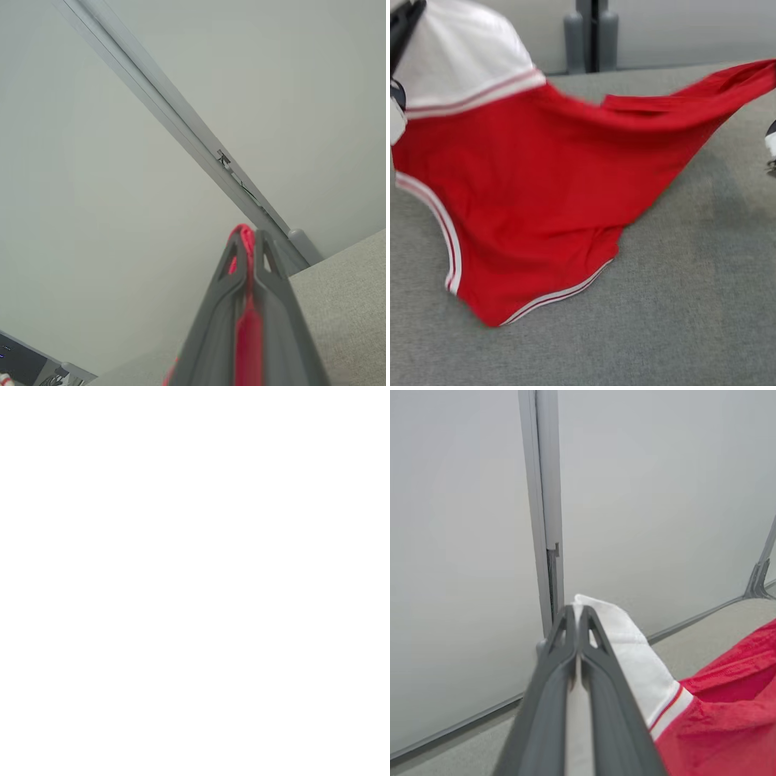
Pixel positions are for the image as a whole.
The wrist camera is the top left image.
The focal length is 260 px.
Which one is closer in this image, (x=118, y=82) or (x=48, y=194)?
(x=118, y=82)

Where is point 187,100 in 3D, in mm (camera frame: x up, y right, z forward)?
(175, -9, 530)

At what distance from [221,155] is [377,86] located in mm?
315

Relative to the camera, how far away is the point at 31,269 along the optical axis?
32.68 inches

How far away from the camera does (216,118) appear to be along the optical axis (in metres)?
0.53

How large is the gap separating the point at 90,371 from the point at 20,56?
104.6 centimetres

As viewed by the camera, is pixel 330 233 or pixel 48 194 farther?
pixel 48 194

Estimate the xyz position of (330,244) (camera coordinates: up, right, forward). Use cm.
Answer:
(-12.1, 32.4, 57.3)

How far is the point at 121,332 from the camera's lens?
0.89m

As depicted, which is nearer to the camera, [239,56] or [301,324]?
[301,324]

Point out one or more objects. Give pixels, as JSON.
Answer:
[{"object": "garment", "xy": [247, 327]}]

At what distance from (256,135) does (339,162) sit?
0.18 metres

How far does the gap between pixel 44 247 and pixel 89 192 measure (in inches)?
9.44

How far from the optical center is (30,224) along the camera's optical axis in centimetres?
75.7

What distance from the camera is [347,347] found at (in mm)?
207

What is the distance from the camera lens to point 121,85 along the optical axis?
1.814 ft

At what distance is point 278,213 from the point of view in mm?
576

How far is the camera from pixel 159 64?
20.40 inches
